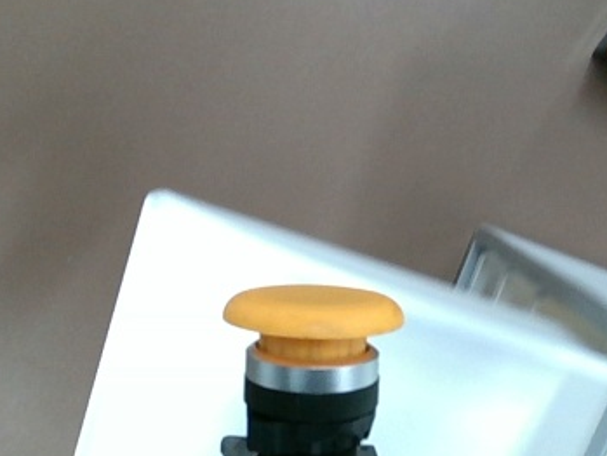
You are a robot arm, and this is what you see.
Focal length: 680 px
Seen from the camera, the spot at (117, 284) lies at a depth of 509 millimetres.
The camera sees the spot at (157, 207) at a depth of 265 millimetres.
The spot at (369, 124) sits 474 millimetres from the camera.
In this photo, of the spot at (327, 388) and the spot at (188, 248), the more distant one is the spot at (188, 248).
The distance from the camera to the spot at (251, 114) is 480 millimetres.
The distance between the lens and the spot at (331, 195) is 484 millimetres.
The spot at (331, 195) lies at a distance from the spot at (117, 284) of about 173 millimetres.
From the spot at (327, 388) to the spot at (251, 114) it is 363 millimetres.
